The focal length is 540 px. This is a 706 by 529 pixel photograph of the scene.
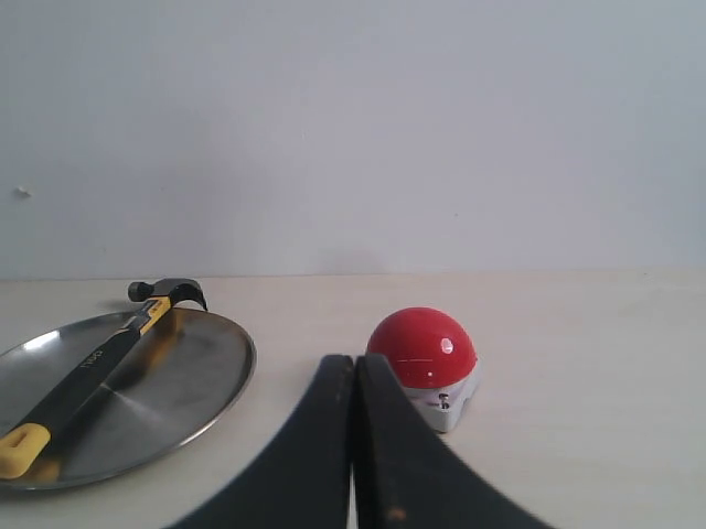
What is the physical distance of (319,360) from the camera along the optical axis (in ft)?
1.774

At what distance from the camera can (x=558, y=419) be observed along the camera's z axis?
17.57 inches

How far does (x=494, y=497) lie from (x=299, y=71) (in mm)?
599

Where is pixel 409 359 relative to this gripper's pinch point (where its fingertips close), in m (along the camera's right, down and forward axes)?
(0.043, 0.054, 0.294)

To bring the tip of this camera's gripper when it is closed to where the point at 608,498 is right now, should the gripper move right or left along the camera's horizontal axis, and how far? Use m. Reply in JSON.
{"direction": "right", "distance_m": 0.172}

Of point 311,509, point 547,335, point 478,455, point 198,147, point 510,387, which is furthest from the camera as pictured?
point 198,147

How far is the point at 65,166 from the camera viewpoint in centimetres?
67.3

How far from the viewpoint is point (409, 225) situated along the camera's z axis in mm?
694

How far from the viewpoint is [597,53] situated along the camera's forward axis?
600 millimetres

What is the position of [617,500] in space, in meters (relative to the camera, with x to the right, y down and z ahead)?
(0.179, 0.172, 0.368)

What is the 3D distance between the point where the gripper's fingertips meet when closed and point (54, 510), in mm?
365

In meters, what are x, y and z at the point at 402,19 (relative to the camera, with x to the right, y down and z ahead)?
(0.055, -0.244, 0.591)

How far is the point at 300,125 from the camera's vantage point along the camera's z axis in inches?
25.28

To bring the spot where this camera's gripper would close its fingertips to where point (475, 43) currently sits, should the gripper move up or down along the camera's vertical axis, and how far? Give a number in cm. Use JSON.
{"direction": "up", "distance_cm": 25.5}

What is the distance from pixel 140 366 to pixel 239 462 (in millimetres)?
171

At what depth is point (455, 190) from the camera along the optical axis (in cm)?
67.1

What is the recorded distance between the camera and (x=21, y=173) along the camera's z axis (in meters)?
0.679

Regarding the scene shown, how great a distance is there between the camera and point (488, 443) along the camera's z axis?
424 millimetres

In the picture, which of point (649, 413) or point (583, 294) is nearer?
point (649, 413)

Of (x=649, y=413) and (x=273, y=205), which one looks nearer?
(x=649, y=413)

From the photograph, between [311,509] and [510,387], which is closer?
[311,509]

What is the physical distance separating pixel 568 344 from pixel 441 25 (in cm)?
36.1

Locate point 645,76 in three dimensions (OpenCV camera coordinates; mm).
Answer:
(327, -187, 609)

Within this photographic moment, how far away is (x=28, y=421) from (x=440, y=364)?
0.311 m

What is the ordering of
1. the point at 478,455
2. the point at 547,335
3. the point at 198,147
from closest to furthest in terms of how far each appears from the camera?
the point at 478,455 < the point at 547,335 < the point at 198,147

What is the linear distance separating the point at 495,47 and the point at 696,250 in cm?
37.0

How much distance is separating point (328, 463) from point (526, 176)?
635 mm
